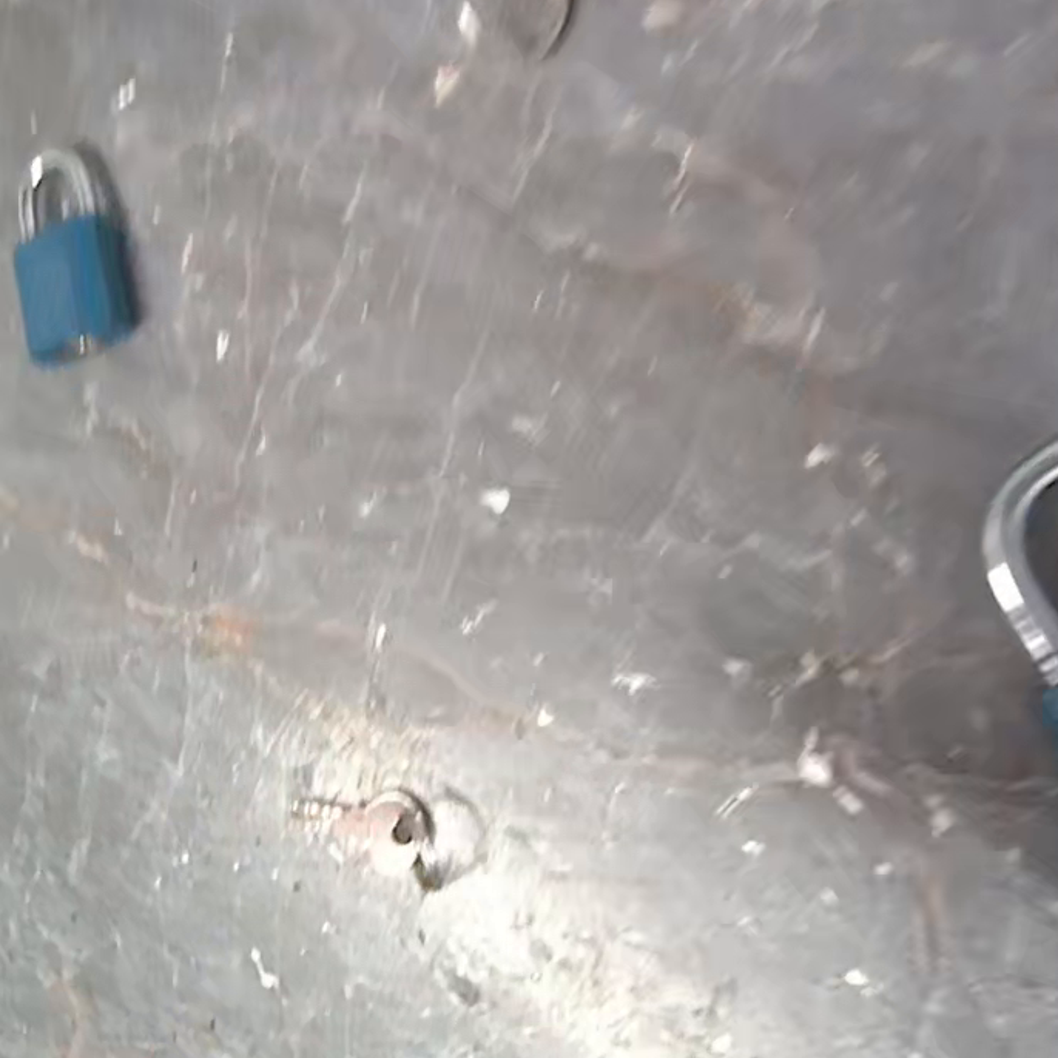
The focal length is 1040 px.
The blue lock would fall on which page of a book spread, left or right, if the image is printed mirrored?
A. right
B. left
A
Starting at the blue lock in the picture, which direction, left or right, leads horizontally to the loose key at (394, 828)?
A. right
B. left
A
